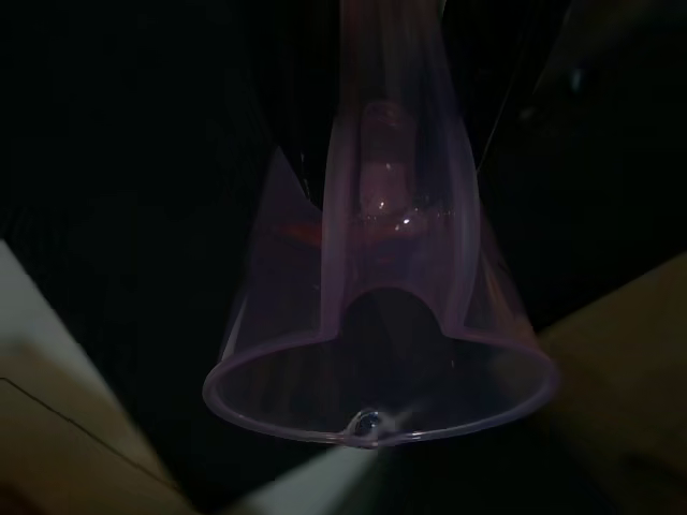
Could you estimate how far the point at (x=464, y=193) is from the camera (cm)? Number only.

7.2

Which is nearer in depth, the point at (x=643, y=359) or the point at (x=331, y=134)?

point at (x=331, y=134)

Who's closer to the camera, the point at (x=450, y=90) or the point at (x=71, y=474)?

point at (x=450, y=90)

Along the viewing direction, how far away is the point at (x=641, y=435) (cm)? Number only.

81.6

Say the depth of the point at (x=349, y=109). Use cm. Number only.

7.7

